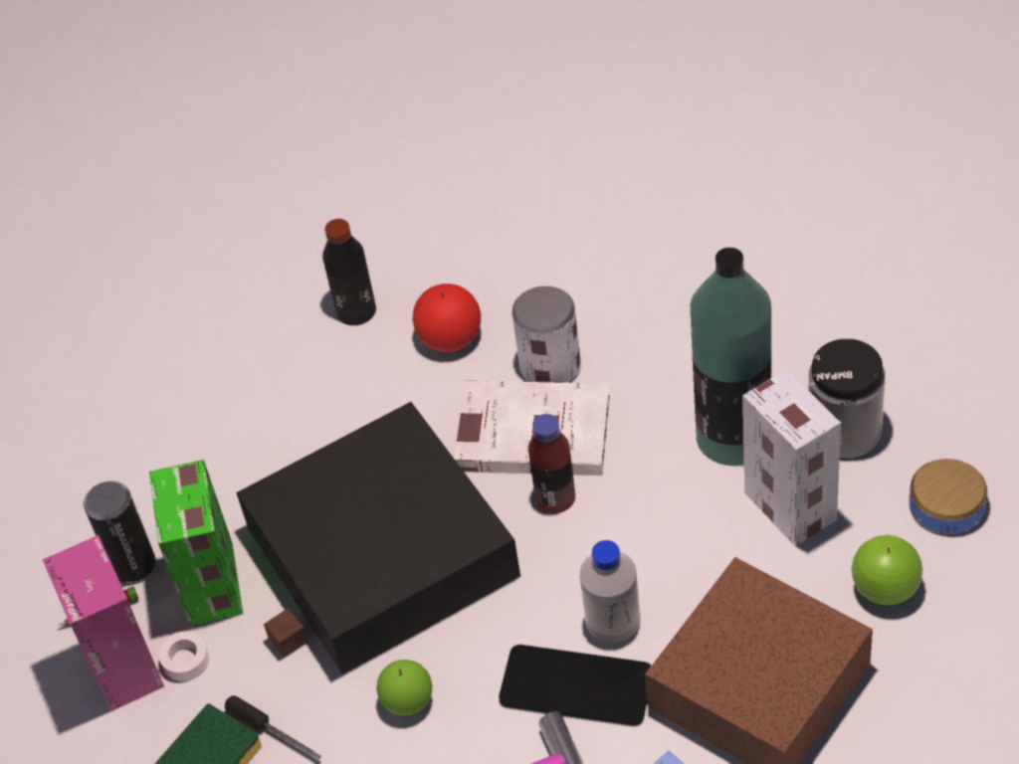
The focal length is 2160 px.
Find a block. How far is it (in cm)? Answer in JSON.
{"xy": [286, 633], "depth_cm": 237.2}
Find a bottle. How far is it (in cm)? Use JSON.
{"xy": [610, 593], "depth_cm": 229.0}
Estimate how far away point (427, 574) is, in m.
2.35
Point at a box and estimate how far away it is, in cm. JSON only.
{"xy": [791, 457], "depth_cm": 229.9}
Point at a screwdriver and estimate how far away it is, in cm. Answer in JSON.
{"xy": [259, 720], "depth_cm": 232.1}
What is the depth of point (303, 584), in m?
2.36
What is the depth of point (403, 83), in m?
2.95
